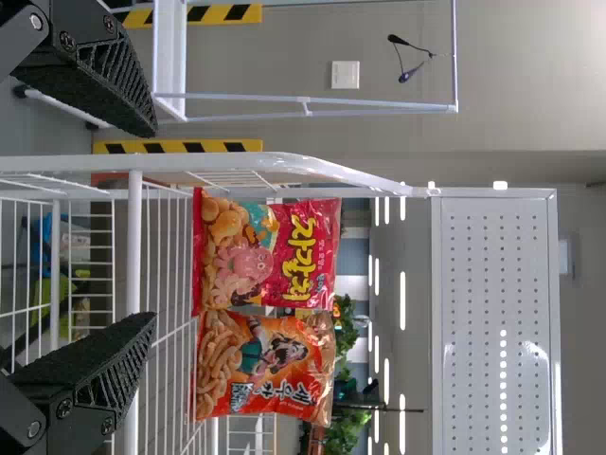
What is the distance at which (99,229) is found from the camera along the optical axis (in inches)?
24.59

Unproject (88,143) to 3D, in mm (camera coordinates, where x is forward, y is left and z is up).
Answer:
(1720, 996, 374)

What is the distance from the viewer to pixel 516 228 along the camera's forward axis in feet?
1.861

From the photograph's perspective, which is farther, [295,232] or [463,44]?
[463,44]

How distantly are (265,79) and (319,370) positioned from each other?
4.643 feet

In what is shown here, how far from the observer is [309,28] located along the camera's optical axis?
5.389 ft

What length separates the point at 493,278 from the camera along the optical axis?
0.567 meters

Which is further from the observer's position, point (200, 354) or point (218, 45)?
point (218, 45)

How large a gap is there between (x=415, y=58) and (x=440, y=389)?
1.435 metres

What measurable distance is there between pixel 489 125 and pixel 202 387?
5.040 ft

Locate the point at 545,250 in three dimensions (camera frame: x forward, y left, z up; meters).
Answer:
(0.564, -0.372, -0.041)

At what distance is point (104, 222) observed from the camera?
628 mm

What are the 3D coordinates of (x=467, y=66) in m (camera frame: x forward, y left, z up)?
(1.578, -0.705, 0.672)

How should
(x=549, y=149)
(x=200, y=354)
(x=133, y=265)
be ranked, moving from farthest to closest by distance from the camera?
(x=549, y=149)
(x=200, y=354)
(x=133, y=265)

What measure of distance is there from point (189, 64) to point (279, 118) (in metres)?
0.487

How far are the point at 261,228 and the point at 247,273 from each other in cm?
6.3

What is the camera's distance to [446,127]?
5.146 feet

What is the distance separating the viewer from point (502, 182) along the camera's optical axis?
2171mm

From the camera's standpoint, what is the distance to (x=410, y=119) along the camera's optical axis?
158.1 centimetres

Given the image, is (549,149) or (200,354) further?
(549,149)

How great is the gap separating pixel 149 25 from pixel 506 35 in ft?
5.183

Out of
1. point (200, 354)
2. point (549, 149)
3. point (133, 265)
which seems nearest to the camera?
point (133, 265)

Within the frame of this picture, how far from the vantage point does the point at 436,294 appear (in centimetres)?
57.0
